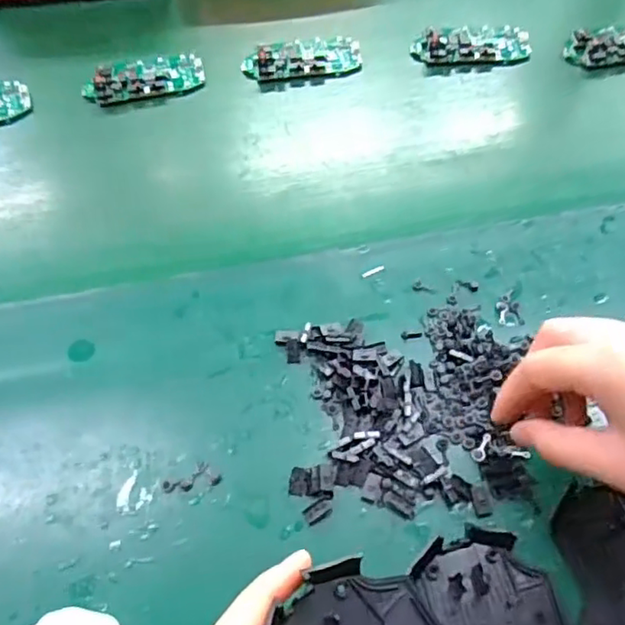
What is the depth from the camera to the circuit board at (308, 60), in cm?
50.8
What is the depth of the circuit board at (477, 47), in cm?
51.2
